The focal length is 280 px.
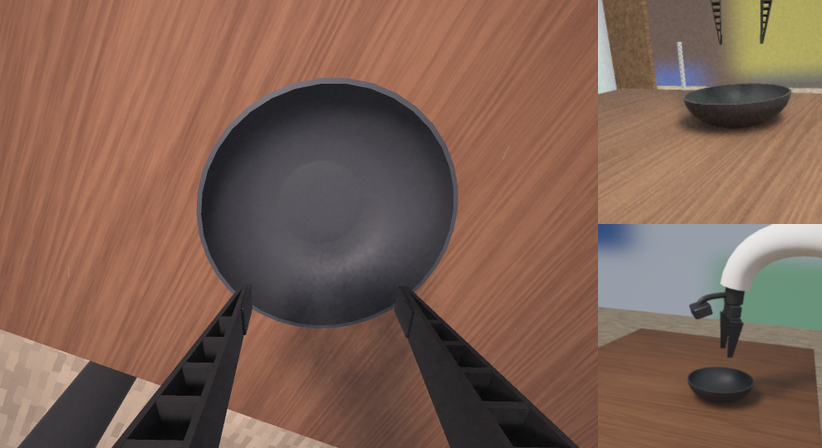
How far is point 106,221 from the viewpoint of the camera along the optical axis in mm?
230

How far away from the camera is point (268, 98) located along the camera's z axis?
15.9 cm

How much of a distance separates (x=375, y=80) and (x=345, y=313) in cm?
17.7

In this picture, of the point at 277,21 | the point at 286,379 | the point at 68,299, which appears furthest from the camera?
the point at 286,379

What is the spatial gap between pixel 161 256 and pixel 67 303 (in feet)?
0.335

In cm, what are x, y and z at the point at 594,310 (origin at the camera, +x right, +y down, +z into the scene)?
(29.8, 8.8, 28.2)

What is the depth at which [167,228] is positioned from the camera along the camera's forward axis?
234mm

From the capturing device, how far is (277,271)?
0.233 meters

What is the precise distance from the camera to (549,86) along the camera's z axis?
0.209m

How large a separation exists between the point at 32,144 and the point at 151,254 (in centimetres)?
11.6

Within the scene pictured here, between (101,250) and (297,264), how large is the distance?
0.167 metres

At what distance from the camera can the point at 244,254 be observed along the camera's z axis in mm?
220

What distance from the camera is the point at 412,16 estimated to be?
19.1cm

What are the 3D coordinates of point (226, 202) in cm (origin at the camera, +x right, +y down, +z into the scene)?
(-5.3, -1.6, 20.5)

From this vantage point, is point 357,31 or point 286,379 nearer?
point 357,31

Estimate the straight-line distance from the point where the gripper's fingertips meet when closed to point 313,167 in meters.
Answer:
0.126

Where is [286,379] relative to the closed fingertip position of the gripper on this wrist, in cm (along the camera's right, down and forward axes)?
(-2.4, 13.4, 17.9)

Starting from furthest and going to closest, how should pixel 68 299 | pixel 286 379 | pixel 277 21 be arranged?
pixel 286 379
pixel 68 299
pixel 277 21

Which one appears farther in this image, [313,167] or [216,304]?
[216,304]

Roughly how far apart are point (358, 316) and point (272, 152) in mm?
141

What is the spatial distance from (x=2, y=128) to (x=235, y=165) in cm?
17.3

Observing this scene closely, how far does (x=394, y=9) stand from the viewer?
0.189 metres

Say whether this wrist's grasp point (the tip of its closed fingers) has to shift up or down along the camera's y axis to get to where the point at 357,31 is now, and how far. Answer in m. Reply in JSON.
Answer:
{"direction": "up", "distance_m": 0.163}

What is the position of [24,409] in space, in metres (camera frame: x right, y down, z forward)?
(-1.299, 0.881, 1.327)

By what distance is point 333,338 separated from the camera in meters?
0.280
